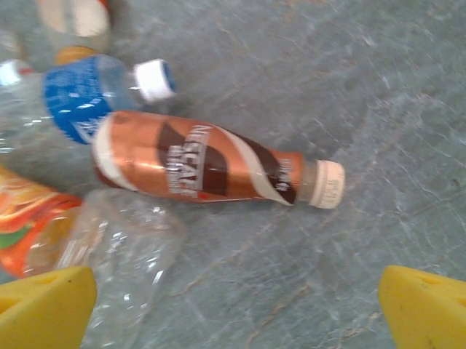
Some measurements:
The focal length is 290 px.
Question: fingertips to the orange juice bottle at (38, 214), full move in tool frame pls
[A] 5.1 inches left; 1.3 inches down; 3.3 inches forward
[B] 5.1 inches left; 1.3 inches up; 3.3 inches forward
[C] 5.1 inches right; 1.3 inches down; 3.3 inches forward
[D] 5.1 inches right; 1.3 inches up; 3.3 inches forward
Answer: [A]

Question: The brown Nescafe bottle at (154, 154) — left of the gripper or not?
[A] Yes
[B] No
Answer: [A]

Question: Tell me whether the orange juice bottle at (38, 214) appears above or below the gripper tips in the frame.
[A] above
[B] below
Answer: [A]

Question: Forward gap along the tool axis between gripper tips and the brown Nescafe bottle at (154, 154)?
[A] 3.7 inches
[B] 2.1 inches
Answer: [A]

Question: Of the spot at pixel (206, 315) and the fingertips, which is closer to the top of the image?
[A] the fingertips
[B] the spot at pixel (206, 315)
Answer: [A]

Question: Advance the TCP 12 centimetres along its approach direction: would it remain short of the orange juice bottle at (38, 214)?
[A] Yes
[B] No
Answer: [B]

